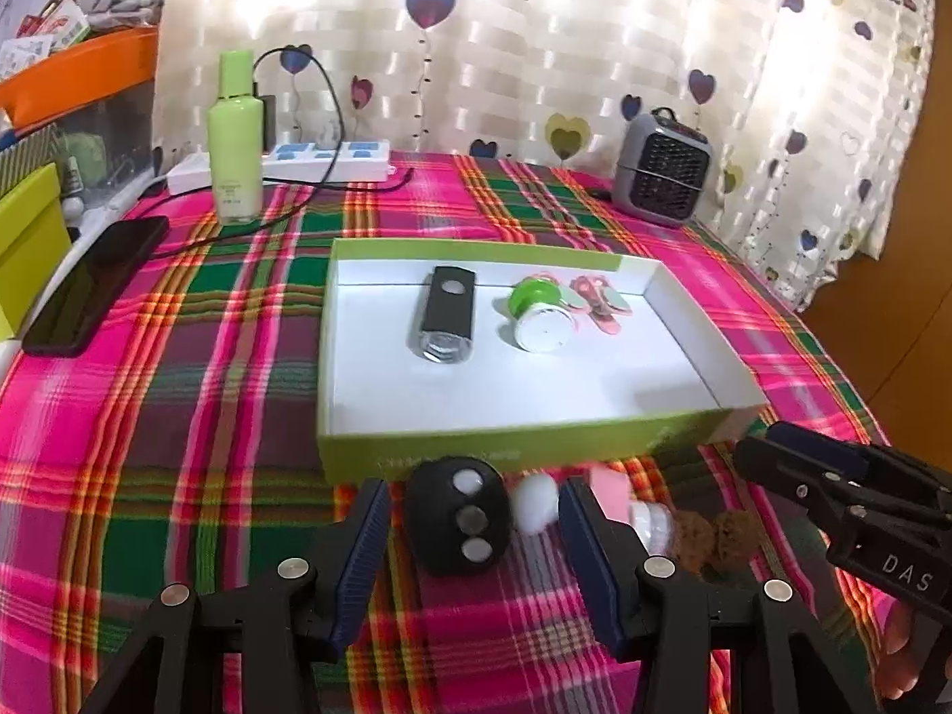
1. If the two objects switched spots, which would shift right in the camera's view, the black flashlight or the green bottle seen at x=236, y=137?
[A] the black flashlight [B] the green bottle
B
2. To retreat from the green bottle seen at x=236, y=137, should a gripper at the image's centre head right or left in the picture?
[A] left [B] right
B
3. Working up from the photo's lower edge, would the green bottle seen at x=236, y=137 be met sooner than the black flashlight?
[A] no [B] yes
A
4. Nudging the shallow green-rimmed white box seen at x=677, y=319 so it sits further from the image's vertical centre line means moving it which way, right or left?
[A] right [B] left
A
